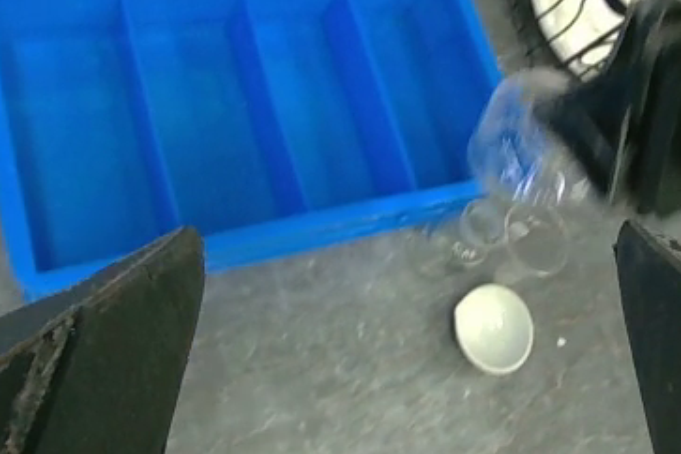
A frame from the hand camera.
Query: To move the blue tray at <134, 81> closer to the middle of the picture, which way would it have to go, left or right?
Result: right
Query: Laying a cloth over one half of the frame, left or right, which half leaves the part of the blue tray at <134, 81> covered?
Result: left
